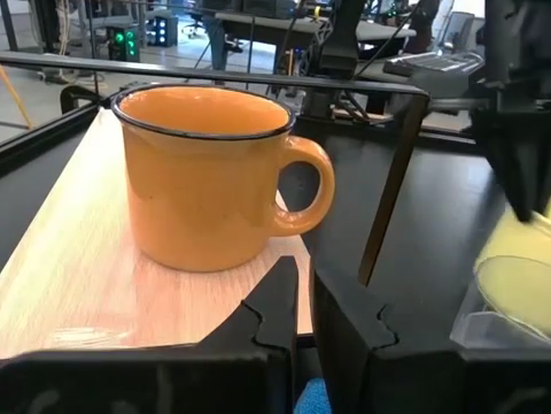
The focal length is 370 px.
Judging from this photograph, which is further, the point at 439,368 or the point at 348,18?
the point at 348,18

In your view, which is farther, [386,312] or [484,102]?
[484,102]

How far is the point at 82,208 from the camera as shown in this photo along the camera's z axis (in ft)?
0.926

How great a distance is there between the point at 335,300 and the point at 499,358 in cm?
4.2

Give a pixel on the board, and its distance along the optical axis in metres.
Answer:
(49, 286), 0.210 metres

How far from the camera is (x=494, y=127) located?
257 mm

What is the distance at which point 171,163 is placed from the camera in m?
0.194

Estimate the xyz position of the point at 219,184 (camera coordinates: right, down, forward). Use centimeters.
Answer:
(-3.0, -1.2, 20.3)

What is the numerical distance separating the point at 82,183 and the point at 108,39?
3.929 metres

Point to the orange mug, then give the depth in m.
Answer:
[206, 173], 0.197 m

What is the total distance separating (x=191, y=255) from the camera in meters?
0.227

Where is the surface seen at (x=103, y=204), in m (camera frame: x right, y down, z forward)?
(-0.137, -0.002, 0.293)

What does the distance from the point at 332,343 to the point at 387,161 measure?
0.514 m

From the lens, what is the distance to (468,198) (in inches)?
19.14

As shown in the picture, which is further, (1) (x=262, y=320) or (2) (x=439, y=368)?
(1) (x=262, y=320)

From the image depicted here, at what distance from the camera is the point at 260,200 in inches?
8.94

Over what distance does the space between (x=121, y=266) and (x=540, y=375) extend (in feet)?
0.766

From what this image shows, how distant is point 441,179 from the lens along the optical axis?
0.528m

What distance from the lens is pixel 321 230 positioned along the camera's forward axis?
0.380 meters
